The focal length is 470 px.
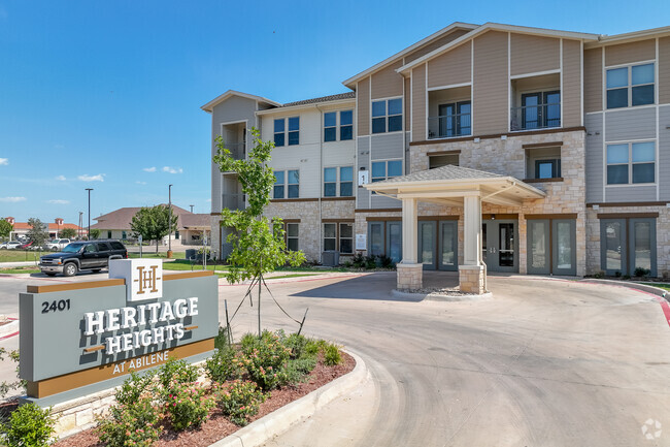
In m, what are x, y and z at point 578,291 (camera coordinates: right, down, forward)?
(8.72, 2.43, 16.66)

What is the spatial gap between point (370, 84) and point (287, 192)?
28.9 feet

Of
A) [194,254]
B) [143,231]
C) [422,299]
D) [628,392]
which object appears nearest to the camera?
[628,392]

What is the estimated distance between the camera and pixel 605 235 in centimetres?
2083

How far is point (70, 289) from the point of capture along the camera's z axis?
16.8 feet

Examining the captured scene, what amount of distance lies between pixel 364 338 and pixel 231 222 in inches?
165

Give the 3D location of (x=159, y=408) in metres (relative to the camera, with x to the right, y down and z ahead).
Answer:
(-1.89, 1.99, 5.02)

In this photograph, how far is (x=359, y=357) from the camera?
825 cm

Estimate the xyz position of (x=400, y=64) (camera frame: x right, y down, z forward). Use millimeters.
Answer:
(3703, -8979, 26344)

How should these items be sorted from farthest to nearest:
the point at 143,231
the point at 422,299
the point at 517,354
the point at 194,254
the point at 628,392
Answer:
1. the point at 143,231
2. the point at 194,254
3. the point at 422,299
4. the point at 517,354
5. the point at 628,392

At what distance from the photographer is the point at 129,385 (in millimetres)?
5152

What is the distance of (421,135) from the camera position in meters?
24.1

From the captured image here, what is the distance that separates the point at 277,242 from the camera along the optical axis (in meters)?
7.99

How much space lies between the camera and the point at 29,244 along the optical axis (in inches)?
2354

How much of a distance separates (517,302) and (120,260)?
12.2 metres

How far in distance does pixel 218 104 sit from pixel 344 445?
30347 millimetres

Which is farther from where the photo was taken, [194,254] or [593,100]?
[194,254]

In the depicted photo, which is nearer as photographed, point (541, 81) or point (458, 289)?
point (458, 289)

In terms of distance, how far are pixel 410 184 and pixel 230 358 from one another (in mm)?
10538

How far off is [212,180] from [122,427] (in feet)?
97.3

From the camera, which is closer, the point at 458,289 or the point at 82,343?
the point at 82,343

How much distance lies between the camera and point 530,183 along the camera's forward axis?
2169 centimetres

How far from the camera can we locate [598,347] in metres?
9.24
